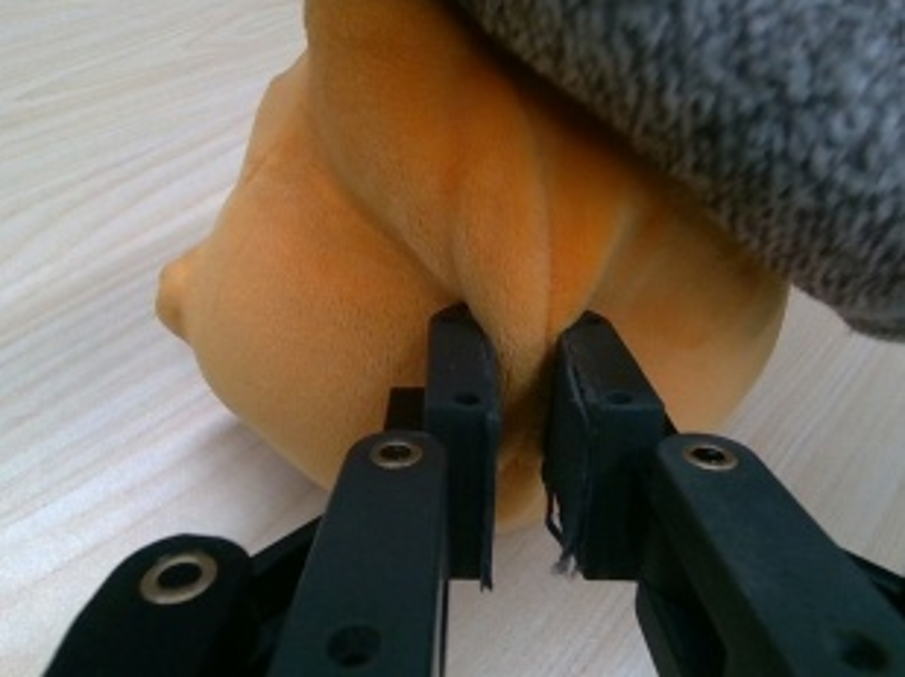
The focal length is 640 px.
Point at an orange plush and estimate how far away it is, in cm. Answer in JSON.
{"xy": [434, 191], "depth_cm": 9.2}
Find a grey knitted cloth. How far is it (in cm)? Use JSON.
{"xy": [853, 186], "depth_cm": 9.0}
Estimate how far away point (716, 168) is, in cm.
9.6
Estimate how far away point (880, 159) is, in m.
0.088
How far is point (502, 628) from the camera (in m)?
0.159
